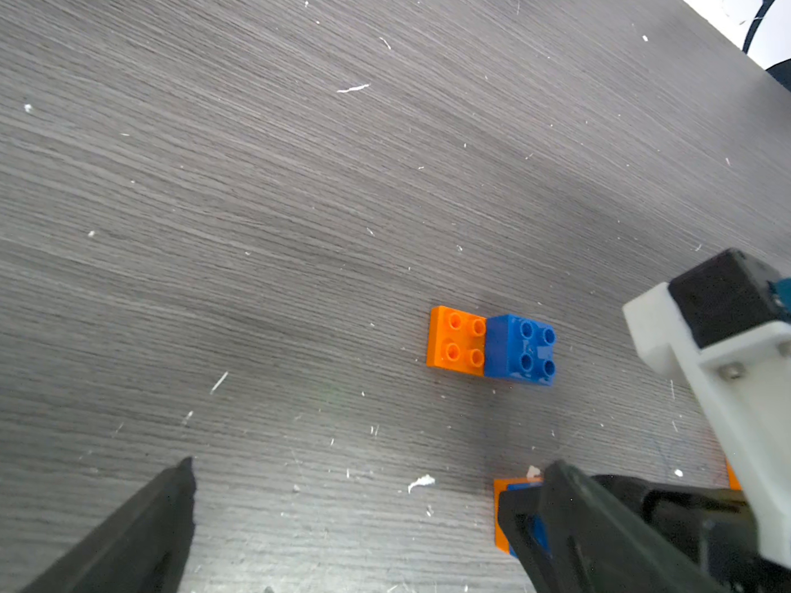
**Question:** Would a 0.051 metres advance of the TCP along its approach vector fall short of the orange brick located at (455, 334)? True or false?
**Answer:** true

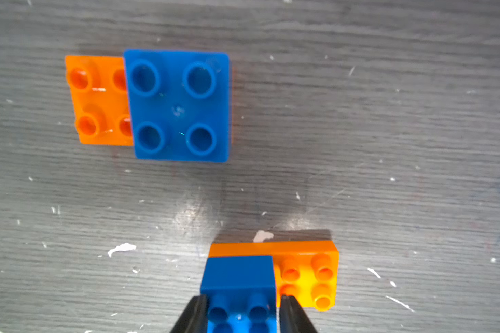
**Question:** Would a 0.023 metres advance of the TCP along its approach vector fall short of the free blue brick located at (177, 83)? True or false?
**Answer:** false

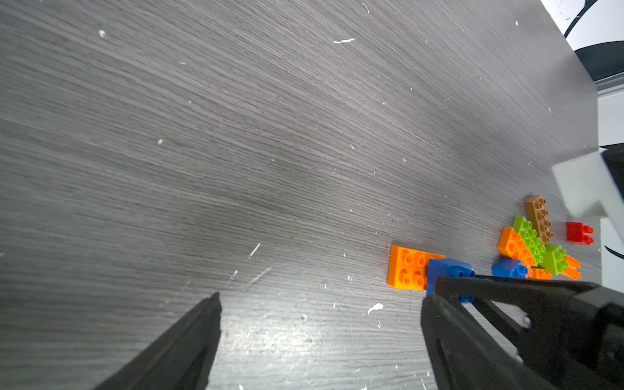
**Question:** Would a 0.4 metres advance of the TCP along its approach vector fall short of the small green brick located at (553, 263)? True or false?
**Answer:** false

